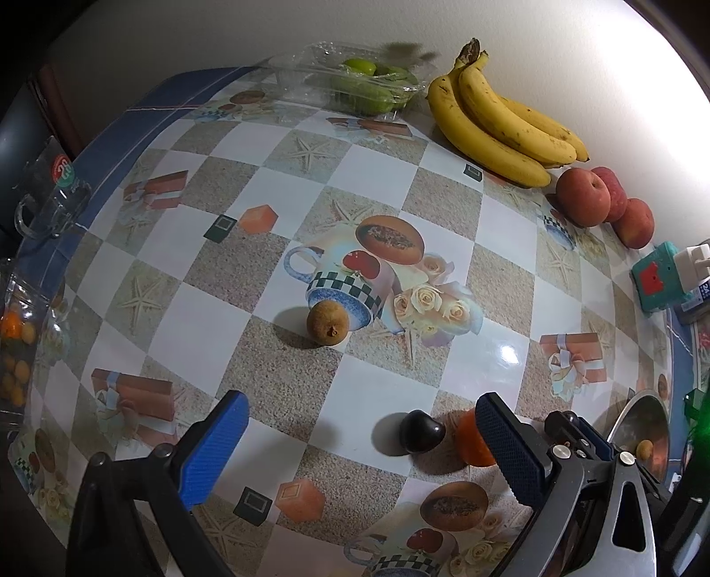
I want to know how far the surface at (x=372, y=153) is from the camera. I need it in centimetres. 22.5 cm
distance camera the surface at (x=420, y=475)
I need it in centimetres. 14.8 cm
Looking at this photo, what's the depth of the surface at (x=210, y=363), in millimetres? 157 mm
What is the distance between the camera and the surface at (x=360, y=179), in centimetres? 21.3 cm
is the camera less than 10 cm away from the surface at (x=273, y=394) no
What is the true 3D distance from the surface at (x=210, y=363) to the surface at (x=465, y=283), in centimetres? 18.9 cm
